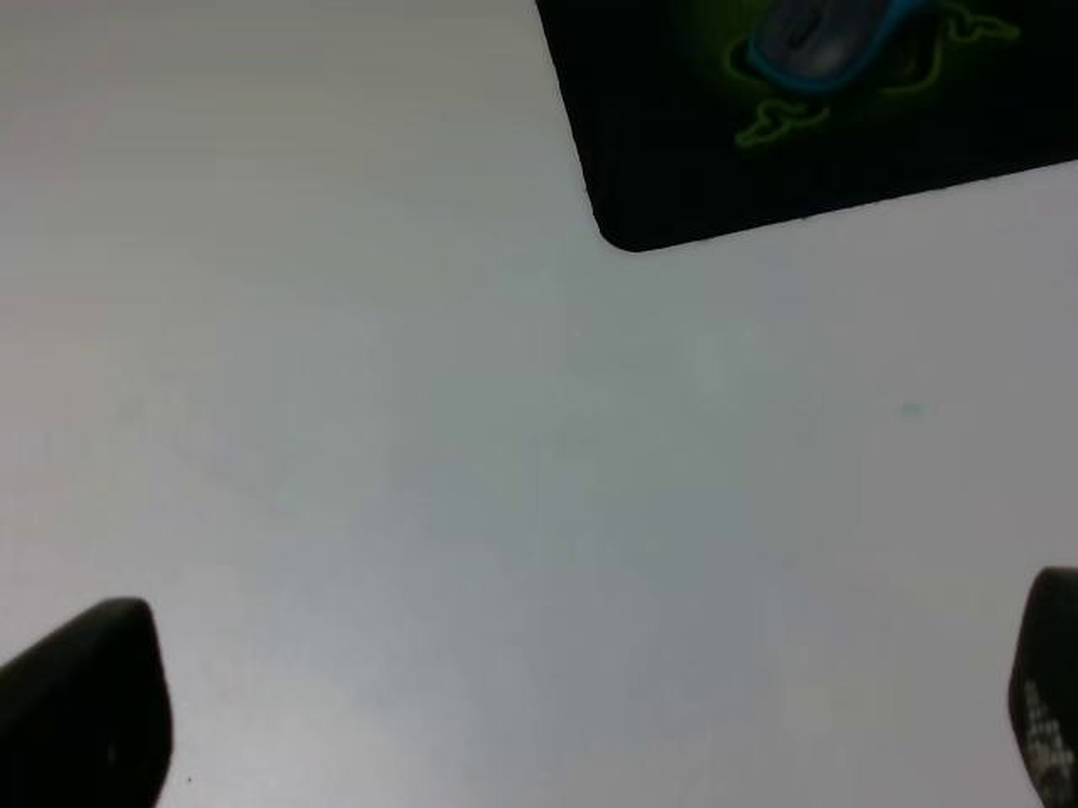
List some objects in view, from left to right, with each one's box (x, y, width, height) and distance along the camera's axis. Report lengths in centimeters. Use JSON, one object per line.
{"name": "black mouse pad", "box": [539, 0, 539, 251], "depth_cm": 47.9}
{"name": "blue computer mouse", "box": [750, 0, 183, 96], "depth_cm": 47.9}

